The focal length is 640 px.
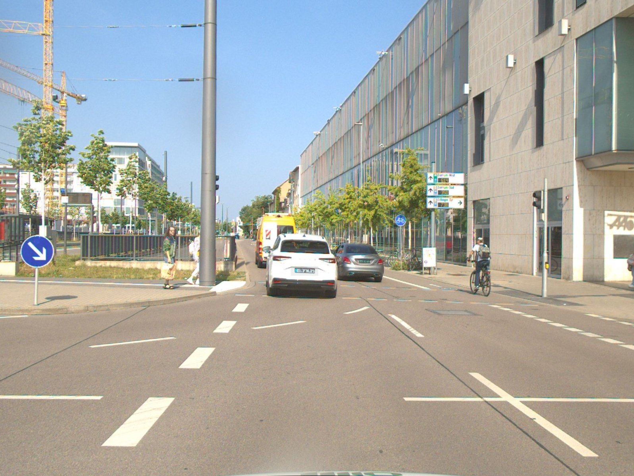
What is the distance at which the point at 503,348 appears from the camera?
984 centimetres

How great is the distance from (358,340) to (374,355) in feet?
4.93

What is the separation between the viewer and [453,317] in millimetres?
13575

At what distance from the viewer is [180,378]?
7.22 metres

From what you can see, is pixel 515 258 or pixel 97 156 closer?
pixel 515 258

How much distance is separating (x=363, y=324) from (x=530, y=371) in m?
4.57

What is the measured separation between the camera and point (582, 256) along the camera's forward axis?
2518 centimetres

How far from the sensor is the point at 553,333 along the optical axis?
38.2ft

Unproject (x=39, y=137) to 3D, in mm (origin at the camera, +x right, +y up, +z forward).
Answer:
(-10057, 3473, 23205)

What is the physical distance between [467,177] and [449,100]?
648 cm

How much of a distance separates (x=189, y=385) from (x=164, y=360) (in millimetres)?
1227

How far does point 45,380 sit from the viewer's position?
22.8 ft

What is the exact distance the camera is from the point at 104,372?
7412mm

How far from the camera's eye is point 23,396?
6.32 m

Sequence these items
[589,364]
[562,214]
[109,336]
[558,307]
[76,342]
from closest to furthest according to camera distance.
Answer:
[589,364]
[76,342]
[109,336]
[558,307]
[562,214]

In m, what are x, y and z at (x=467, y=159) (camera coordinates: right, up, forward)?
(8.60, 4.25, 36.55)

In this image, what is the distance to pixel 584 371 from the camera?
803 centimetres

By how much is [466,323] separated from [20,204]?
68538 millimetres

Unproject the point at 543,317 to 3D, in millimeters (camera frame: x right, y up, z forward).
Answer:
(5055, -1696, 14303)

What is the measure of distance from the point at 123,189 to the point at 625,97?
31862 millimetres

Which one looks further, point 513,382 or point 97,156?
point 97,156

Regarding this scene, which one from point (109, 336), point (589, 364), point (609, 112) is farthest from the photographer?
point (609, 112)

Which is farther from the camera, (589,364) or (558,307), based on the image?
(558,307)
